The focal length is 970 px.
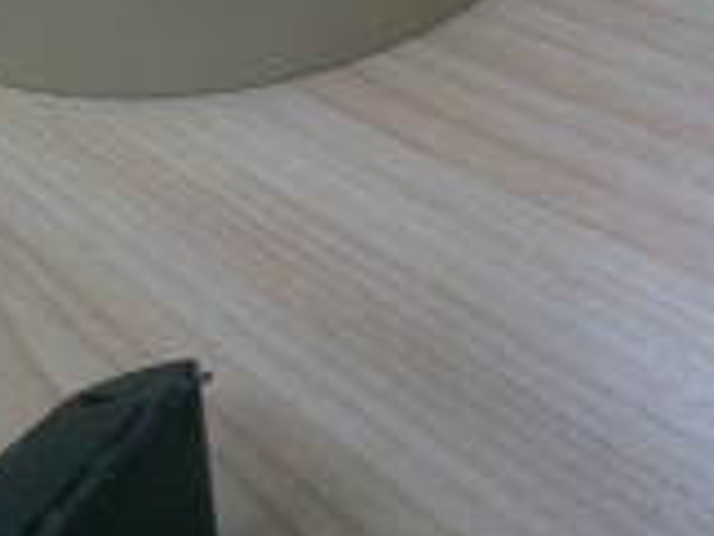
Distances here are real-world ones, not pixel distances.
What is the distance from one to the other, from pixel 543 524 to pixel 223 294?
4.8cm

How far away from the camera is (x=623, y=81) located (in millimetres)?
131

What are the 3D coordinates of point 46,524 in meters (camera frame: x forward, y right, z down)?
(0.065, -0.019, 0.017)

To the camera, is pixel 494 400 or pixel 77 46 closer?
pixel 494 400

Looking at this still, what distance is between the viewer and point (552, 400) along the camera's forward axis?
10.7 centimetres

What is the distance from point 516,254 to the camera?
0.388 feet

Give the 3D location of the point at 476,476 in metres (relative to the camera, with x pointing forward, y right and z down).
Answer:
(0.104, 0.013, 0.023)

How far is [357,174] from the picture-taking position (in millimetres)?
128

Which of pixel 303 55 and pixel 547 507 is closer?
pixel 547 507

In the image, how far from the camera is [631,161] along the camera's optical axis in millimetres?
123

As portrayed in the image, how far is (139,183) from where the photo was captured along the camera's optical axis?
0.13 metres

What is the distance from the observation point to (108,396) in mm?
82

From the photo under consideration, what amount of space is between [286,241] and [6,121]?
4.5 cm

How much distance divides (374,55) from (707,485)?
2.97 inches

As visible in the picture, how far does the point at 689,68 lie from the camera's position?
13.0 centimetres

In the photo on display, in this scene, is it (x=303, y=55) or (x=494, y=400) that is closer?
(x=494, y=400)

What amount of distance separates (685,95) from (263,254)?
0.06 metres

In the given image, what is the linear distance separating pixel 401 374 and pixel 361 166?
0.102ft

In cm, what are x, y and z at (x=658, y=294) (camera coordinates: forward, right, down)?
(11.2, 3.6, 0.3)

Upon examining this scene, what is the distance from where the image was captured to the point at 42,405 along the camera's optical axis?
117 millimetres
